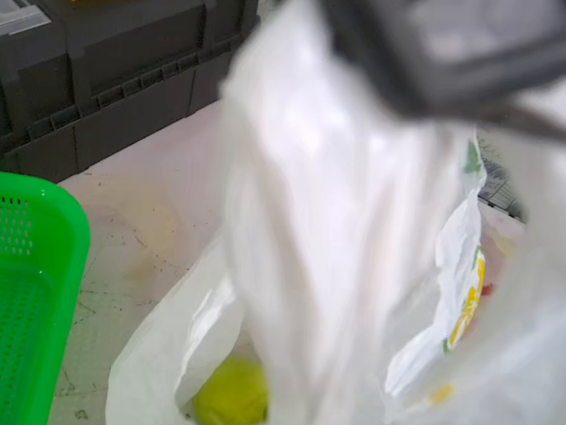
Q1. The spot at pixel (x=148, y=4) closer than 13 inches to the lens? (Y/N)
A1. N.

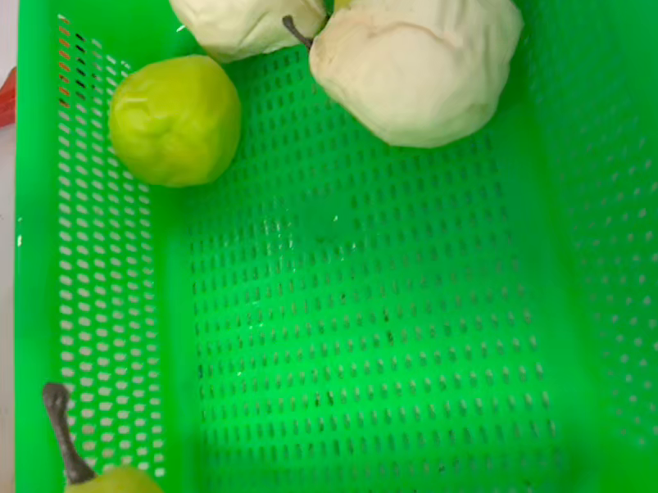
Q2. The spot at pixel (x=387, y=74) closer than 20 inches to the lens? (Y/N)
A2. Y.

